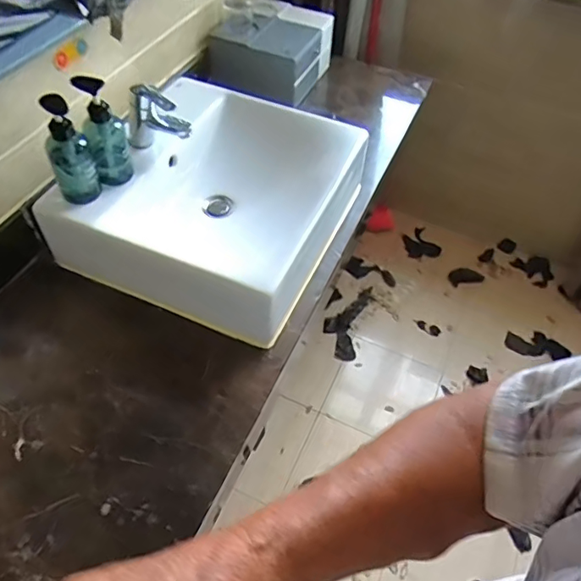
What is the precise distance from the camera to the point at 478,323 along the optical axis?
1.71 meters

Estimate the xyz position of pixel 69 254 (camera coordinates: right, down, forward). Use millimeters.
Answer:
(-392, -64, 909)

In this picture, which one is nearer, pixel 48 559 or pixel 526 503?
pixel 526 503

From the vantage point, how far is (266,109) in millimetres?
1000

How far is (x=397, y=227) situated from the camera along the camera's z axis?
6.123 feet

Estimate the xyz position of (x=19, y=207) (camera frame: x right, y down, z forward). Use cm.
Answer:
(-47.2, -14.4, 89.5)

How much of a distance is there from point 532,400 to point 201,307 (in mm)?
588

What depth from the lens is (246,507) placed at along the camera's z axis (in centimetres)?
135.1

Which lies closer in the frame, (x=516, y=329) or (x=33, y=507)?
(x=33, y=507)

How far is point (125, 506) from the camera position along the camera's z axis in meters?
0.70

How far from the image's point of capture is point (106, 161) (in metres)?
0.88

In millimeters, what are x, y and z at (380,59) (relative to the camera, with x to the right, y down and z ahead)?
(295, -754, 1676)

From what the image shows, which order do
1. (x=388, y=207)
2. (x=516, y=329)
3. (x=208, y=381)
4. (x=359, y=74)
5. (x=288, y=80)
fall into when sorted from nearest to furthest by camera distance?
(x=208, y=381) < (x=288, y=80) < (x=359, y=74) < (x=516, y=329) < (x=388, y=207)

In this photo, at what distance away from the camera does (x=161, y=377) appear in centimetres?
82.3

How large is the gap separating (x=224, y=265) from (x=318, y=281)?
0.687 feet

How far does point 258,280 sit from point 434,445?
726 millimetres

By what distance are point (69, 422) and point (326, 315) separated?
1015mm

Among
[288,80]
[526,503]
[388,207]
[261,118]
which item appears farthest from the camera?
[388,207]

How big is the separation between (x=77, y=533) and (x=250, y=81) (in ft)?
3.38

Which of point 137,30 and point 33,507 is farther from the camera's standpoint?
point 137,30

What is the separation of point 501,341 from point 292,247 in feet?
3.15

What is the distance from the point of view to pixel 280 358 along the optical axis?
842mm

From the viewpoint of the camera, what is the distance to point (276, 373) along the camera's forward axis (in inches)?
32.11
